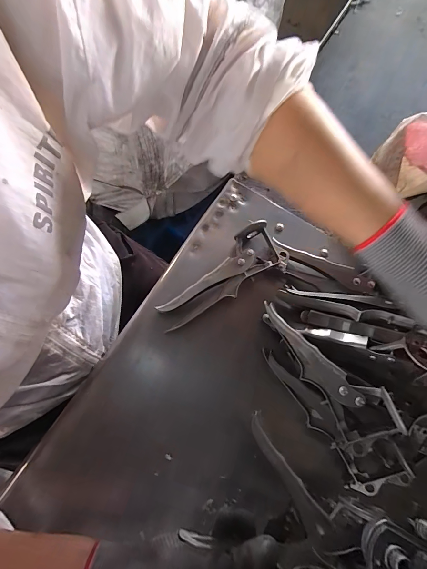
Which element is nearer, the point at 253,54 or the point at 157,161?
the point at 253,54

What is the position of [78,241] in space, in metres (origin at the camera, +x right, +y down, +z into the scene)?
(-0.111, -0.035, 0.249)

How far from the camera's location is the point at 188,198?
112.8 cm

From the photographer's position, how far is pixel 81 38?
15.9 cm

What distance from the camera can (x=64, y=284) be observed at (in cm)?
23.3

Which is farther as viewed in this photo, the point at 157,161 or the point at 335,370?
the point at 157,161

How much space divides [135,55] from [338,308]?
29.6 centimetres

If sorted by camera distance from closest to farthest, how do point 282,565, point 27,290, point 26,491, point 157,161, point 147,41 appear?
point 147,41 → point 27,290 → point 282,565 → point 26,491 → point 157,161

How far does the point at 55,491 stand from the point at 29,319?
224 mm

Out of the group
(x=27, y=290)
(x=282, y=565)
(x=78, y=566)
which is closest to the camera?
(x=27, y=290)

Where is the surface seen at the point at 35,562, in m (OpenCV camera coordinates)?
(-0.132, 0.206, 0.225)

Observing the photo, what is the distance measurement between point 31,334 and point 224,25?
10.08 inches

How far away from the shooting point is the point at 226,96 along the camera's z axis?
0.711ft

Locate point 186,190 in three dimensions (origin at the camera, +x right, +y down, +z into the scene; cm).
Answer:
(-9.8, -34.0, 110.1)

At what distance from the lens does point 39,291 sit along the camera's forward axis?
207 mm

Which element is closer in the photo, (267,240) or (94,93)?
(94,93)

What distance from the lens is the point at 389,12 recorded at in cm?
57.8

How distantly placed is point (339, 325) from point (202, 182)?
0.88m

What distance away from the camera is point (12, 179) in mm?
161

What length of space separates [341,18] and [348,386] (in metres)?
0.66

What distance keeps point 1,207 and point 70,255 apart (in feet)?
0.25

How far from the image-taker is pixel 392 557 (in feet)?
0.53

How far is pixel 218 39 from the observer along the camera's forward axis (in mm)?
212
